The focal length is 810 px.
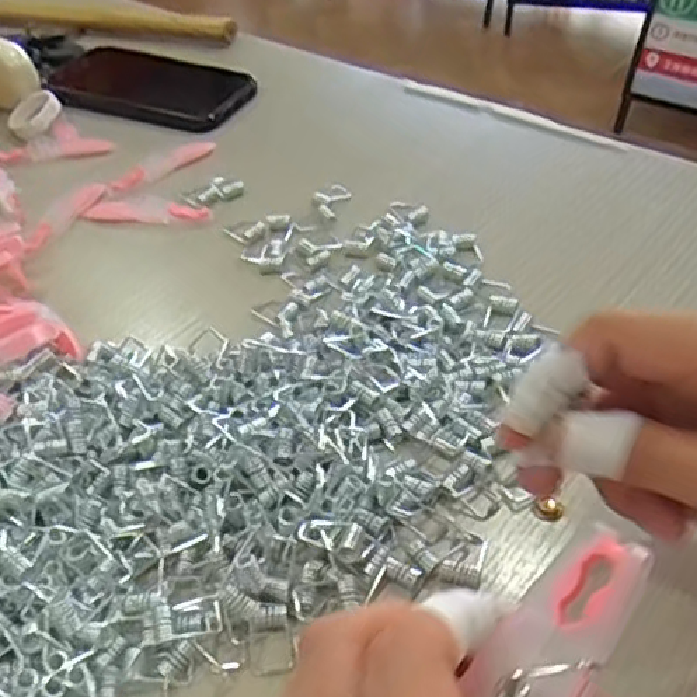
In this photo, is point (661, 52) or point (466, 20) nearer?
point (661, 52)

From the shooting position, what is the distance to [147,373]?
0.369 metres

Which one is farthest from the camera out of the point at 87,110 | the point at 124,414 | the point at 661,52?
the point at 661,52

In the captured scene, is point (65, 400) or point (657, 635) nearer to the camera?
point (657, 635)

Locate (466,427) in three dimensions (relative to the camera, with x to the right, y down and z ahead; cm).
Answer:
(4.9, 3.3, 33.4)

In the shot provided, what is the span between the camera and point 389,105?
0.595 m

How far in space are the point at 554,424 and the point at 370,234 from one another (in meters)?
0.227

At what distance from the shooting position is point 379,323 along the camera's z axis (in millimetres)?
384

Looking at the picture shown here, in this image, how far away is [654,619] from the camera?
0.270m

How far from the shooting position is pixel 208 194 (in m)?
0.486

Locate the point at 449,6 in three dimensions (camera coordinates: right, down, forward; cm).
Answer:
(29.3, -99.3, 238.8)

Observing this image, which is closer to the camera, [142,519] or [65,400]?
[142,519]

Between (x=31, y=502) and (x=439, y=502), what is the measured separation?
158 millimetres

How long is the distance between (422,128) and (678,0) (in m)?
1.399

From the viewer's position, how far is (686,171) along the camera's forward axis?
0.479 meters

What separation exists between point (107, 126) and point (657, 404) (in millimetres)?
443

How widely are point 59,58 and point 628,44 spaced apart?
5.877 feet

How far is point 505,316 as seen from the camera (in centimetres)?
39.0

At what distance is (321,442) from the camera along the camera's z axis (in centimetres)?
32.1

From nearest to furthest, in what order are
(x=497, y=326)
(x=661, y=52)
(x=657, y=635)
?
(x=657, y=635) < (x=497, y=326) < (x=661, y=52)

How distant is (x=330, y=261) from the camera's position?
435mm

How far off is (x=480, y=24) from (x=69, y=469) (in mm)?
2279

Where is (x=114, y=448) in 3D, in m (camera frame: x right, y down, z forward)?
(-0.098, 0.042, 0.337)
